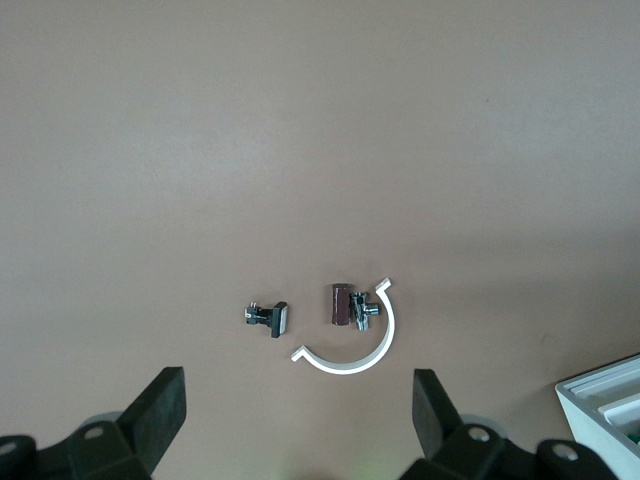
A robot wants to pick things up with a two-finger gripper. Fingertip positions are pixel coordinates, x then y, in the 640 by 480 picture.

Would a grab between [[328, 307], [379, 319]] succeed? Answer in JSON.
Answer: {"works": true}

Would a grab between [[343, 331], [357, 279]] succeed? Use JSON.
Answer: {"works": true}

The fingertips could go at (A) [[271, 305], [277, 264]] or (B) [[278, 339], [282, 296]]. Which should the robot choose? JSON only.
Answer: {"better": "B", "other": "finger_hits_object"}

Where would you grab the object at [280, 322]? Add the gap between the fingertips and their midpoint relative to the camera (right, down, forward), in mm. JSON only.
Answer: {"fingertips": [[242, 317], [291, 317]], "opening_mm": 80, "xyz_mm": [-91, 117, 622]}

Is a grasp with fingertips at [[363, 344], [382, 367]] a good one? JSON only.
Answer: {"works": true}

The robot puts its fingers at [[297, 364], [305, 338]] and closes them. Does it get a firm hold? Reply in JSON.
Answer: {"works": false, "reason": "off_balance"}

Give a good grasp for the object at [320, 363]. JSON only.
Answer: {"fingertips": [[362, 348], [377, 367]]}

